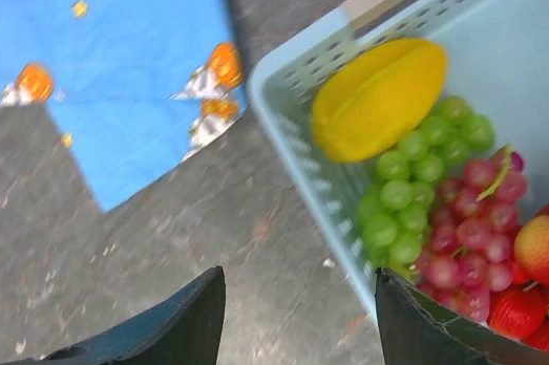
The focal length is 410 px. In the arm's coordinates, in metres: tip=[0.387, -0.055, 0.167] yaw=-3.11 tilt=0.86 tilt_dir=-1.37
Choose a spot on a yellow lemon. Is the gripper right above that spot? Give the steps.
Yellow lemon: pixel (378, 93)
Spot straight below the gripper: (339, 239)
Gap right in the picture: about 0.027 m
Gap up in the picture: about 0.091 m
Picture right, in the arm's axes = (cos(yaw), sin(yaw)) = (cos(-3.11), sin(-3.11)) = (-1.000, -0.032)
Picture up, in the arm's axes = (-sin(yaw), cos(yaw)) = (0.032, -1.000)
Move = gap right * picture right + gap up * picture up = 0.027 * (-1.000, -0.032) + 0.091 * (0.032, -1.000) = (-0.024, -0.092) m
Goal = tip + move = (0.387, -0.055) + (-0.024, -0.092) = (0.363, -0.147) m
Length of the move = sqrt((-0.024)^2 + (-0.092)^2) = 0.095 m
Lined up (within 0.02 m)? 0.095 >= 0.02, so no
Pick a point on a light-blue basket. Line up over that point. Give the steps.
Light-blue basket: pixel (319, 189)
Spot straight below the gripper: (339, 239)
Gap right in the picture: about -0.005 m
Gap up in the picture: about 0.034 m
Picture right, in the arm's axes = (cos(yaw), sin(yaw)) = (cos(-3.11), sin(-3.11)) = (-1.000, -0.032)
Picture up, in the arm's axes = (-sin(yaw), cos(yaw)) = (0.032, -1.000)
Move = gap right * picture right + gap up * picture up = -0.005 * (-1.000, -0.032) + 0.034 * (0.032, -1.000) = (0.006, -0.034) m
Goal = tip + move = (0.387, -0.055) + (0.006, -0.034) = (0.393, -0.089) m
Length of the move = sqrt(0.006^2 + (-0.034)^2) = 0.035 m
Already lined up (within 0.02 m)? 0.035 >= 0.02, so no
